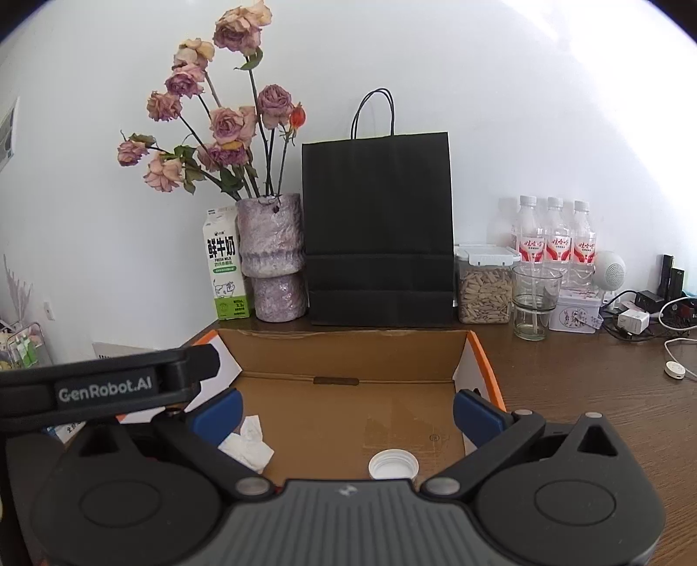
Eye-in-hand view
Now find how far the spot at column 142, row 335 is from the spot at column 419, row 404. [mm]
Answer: The Euclidean distance from the spot at column 419, row 404 to the spot at column 142, row 335 measures 918 millimetres.
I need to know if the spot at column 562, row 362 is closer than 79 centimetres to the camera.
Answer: yes
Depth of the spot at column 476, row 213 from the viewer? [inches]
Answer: The spot at column 476, row 213 is at a depth of 22.8 inches.
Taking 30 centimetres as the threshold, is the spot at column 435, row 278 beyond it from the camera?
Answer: yes
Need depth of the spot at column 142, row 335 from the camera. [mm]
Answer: Relative to the camera, the spot at column 142, row 335 sits at a depth of 889 millimetres.
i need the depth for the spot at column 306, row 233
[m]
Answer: The spot at column 306, row 233 appears at a camera distance of 0.554 metres.
